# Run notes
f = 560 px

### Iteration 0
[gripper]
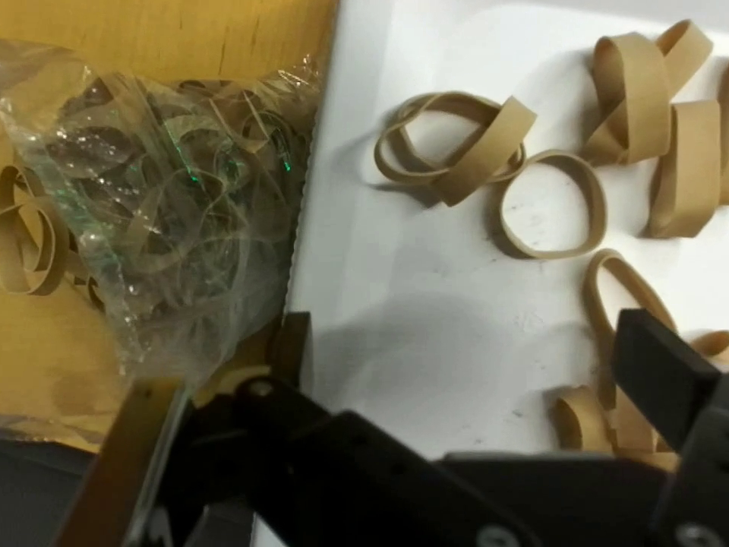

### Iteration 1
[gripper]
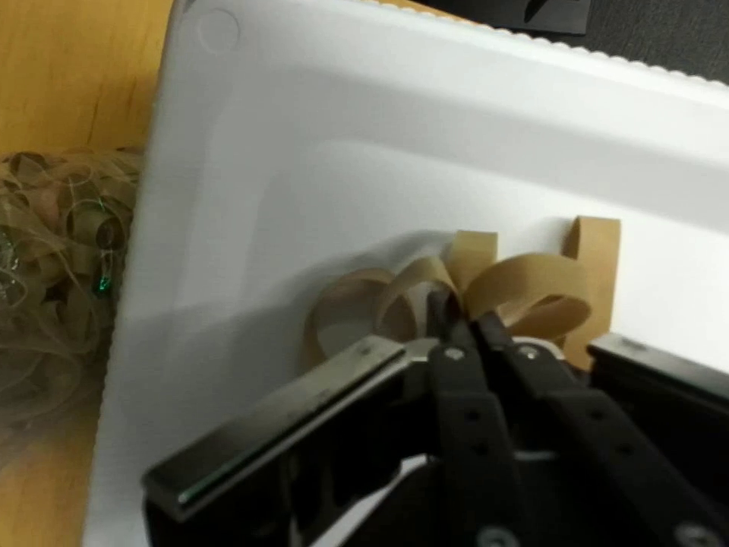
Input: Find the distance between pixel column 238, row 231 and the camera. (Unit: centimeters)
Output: 19.6cm.
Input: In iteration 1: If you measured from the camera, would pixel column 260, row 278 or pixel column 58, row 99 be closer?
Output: Pixel column 260, row 278.
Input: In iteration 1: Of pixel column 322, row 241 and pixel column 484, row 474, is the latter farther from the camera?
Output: No.
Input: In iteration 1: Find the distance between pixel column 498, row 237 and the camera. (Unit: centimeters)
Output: 19.1cm.
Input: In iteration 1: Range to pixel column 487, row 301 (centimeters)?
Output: 15.6cm.
